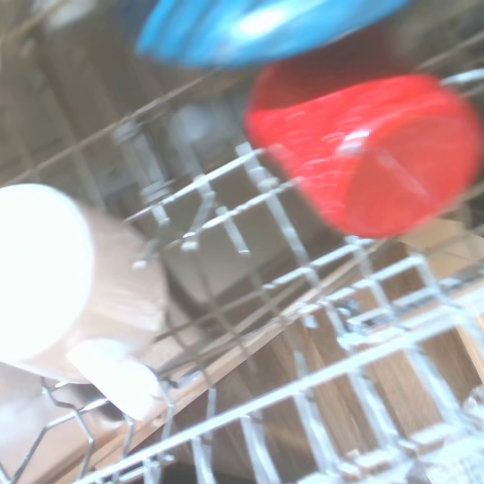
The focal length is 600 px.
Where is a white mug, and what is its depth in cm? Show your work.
Pixel: (44, 291)
Opposite edges: (30, 371), (95, 211)
Apparent span = √((95 − 30)² + (371 − 211)²) = 173 px
Physical span ≈ 8.6 cm
Depth = focal length × physical span ÷ apparent span = 600 × 8.6 ÷ 173 = 29.8 cm
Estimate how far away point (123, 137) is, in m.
0.392
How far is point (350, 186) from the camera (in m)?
0.270
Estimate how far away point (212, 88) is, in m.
0.390
